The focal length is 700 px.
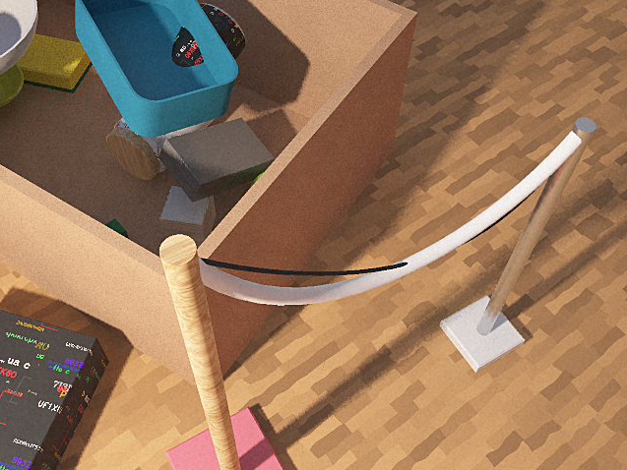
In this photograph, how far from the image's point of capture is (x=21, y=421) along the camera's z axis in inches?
25.30

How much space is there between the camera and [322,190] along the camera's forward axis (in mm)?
736

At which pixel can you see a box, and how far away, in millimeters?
(215, 158), 796 millimeters

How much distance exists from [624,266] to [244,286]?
59.1cm

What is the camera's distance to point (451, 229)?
851 millimetres

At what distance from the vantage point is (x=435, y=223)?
856 mm

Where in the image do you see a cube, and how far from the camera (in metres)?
(187,215), 0.789 metres

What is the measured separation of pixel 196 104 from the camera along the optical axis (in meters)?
0.722

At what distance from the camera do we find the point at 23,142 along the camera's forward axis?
0.908 m

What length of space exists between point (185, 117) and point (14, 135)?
12.46 inches

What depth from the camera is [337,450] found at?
0.694 metres

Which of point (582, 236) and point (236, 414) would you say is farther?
point (582, 236)

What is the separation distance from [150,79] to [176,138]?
0.231 ft

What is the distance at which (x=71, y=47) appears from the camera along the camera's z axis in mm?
969

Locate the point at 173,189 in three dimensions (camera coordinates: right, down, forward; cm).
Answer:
(-16.2, -5.3, 81.0)

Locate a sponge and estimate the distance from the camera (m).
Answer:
(54, 64), 0.949 m

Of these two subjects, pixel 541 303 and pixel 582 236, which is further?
pixel 582 236

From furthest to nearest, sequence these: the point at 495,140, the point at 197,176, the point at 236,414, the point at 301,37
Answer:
the point at 495,140
the point at 301,37
the point at 197,176
the point at 236,414

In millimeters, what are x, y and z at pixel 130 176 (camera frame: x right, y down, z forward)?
(-231, -74, 881)

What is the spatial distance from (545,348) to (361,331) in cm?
20.2
